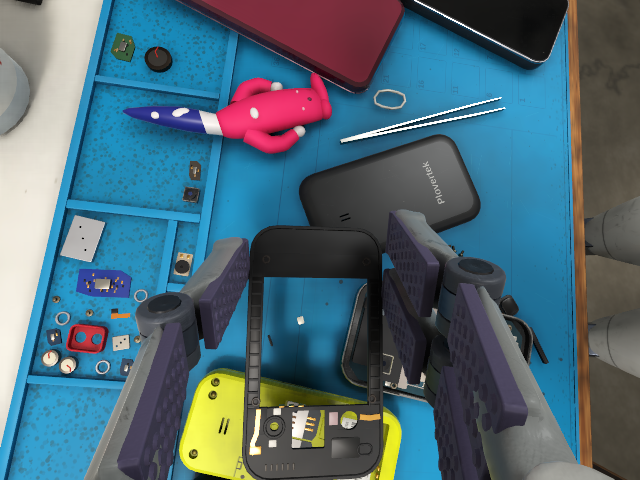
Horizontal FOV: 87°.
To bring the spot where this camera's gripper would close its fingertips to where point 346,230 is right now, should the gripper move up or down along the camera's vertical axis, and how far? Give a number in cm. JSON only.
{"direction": "up", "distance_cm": 1.9}

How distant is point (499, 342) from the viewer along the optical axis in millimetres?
63

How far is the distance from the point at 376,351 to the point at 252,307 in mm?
57

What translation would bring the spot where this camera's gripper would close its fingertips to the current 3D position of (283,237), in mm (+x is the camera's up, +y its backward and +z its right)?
(16, -18, -15)

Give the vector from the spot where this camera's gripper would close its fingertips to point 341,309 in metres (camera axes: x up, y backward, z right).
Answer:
(-0.024, -0.060, 0.013)

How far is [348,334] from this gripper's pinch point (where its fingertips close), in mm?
66

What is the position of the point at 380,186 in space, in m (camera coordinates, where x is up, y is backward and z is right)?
(0.031, -0.199, 0.035)

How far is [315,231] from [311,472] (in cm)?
9.9

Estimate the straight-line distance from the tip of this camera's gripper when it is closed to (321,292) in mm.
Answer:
62

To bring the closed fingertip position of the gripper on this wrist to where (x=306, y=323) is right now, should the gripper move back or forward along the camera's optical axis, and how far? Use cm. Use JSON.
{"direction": "forward", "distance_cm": 5.7}

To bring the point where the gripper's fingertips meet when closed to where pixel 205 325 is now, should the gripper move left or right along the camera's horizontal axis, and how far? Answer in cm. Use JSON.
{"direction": "left", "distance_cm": 3.3}

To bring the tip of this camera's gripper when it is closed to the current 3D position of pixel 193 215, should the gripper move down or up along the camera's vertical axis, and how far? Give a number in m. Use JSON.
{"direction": "up", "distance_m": 0.028}

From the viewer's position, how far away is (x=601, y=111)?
1.142 m

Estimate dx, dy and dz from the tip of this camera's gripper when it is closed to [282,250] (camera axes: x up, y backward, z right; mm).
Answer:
(10, -18, -15)

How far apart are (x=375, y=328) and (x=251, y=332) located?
0.053 meters

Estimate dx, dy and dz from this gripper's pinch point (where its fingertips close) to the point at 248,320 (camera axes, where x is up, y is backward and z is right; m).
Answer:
(-0.019, -0.012, -0.029)

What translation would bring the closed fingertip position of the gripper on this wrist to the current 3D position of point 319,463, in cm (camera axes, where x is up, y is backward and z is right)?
(-7.7, -0.9, 0.1)

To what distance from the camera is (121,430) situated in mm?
59

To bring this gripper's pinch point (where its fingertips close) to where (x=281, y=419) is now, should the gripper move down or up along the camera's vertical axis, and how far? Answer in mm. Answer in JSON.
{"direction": "down", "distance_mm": 59}

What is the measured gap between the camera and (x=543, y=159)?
8.60 inches
